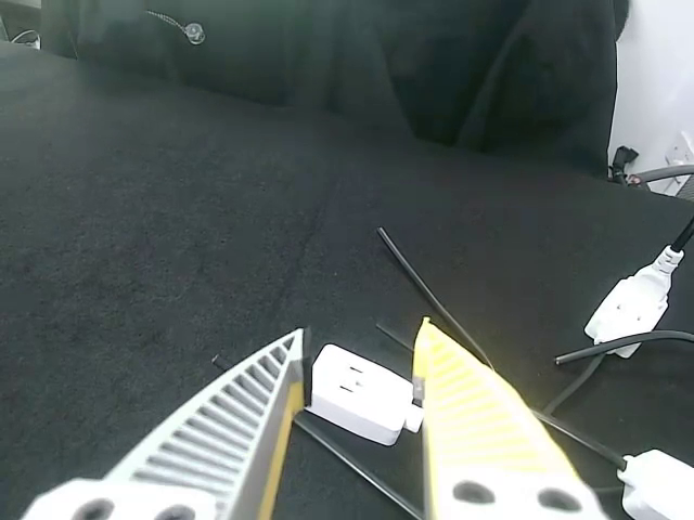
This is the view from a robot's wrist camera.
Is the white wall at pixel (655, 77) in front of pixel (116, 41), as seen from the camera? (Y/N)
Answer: N
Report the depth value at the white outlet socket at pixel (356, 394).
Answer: 22.6 cm
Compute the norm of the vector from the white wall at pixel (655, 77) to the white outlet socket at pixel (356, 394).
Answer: 153.8 cm
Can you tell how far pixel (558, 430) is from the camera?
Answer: 24.8 cm
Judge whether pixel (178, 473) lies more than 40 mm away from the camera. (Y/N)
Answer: Y
